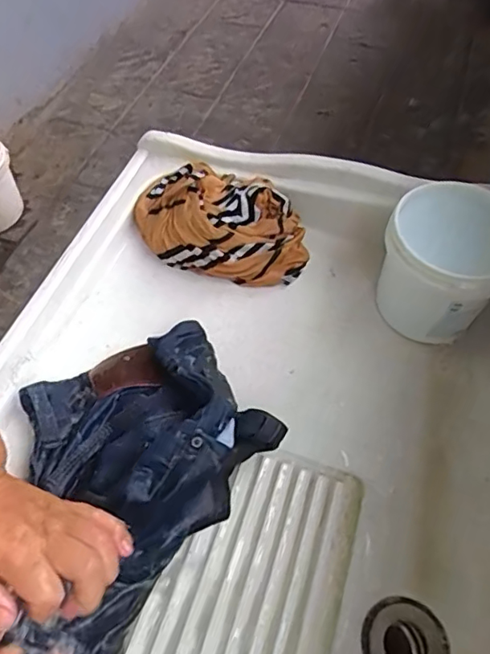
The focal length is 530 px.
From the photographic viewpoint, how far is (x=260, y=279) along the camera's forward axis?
58.1 centimetres

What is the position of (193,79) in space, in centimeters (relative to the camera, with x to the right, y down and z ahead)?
(-20.4, -99.6, 214.0)

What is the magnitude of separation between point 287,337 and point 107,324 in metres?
0.185

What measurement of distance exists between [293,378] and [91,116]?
6.065ft

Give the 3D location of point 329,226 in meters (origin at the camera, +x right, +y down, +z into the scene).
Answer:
(0.100, -0.118, 0.620)

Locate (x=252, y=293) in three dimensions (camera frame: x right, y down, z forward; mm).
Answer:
(9, -37, 584)

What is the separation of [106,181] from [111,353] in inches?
54.45

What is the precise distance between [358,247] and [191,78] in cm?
181.0

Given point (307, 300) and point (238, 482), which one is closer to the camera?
point (238, 482)

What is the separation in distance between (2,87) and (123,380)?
1.972m

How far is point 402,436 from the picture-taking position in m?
0.507

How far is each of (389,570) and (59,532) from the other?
0.887 ft

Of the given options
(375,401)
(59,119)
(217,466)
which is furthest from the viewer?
(59,119)

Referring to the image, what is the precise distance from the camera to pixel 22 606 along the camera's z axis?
13.76 inches

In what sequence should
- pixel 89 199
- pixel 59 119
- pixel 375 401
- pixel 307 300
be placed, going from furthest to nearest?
pixel 59 119
pixel 89 199
pixel 307 300
pixel 375 401

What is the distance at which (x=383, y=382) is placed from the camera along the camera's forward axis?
0.539 meters

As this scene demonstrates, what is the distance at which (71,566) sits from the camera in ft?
1.183

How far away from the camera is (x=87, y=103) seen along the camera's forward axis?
2090mm

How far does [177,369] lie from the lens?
0.467 m

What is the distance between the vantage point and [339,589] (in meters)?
0.439

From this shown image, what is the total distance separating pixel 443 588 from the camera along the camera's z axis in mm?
436

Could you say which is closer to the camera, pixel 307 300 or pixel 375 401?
pixel 375 401

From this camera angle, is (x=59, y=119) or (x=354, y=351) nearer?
(x=354, y=351)
